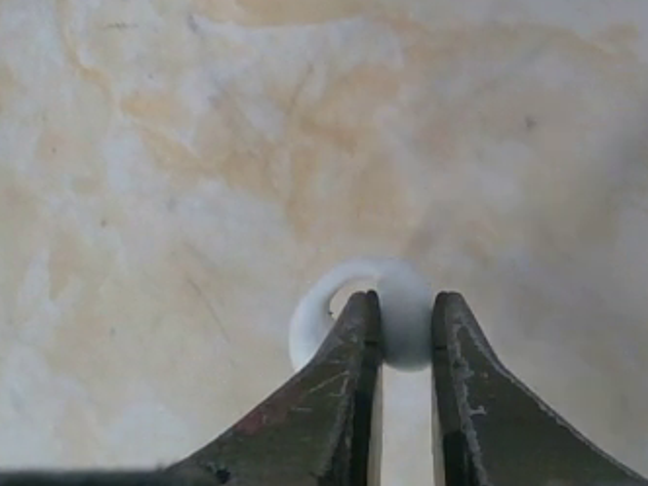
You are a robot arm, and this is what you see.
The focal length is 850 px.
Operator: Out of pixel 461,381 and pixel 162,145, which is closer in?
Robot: pixel 461,381
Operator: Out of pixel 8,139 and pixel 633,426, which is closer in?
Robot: pixel 633,426
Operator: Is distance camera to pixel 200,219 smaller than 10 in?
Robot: yes
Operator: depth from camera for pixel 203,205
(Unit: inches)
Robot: 8.4
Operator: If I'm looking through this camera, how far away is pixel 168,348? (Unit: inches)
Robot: 8.7
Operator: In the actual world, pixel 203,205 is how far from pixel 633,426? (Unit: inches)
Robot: 4.4
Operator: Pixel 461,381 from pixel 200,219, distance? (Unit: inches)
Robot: 4.9
